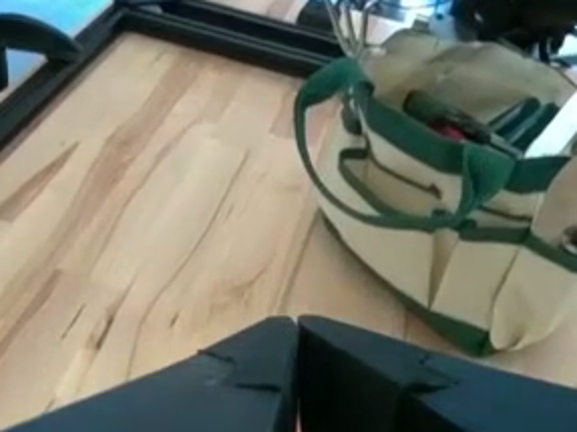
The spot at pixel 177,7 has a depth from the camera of 0.691m.
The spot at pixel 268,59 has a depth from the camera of 0.654m.
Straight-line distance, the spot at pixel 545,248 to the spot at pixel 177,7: 0.480m.
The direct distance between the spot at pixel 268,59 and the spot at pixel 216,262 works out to 0.282m.
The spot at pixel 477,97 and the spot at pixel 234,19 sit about 0.362m from each other.
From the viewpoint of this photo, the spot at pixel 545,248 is 0.366m away.
